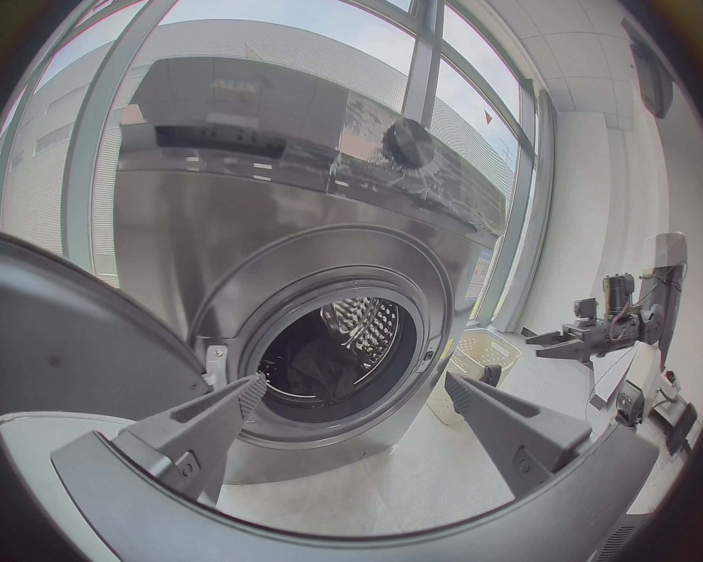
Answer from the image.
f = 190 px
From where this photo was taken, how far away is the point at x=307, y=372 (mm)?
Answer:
Close to 394 mm.
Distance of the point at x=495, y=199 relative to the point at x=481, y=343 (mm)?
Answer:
About 862 mm.
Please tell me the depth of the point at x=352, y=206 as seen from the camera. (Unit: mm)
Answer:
191 mm, roughly.
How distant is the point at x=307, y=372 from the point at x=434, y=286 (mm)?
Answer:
Around 320 mm.
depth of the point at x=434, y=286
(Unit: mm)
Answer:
Approximately 302 mm.
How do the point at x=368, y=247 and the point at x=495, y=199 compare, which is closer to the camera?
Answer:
The point at x=368, y=247 is in front.
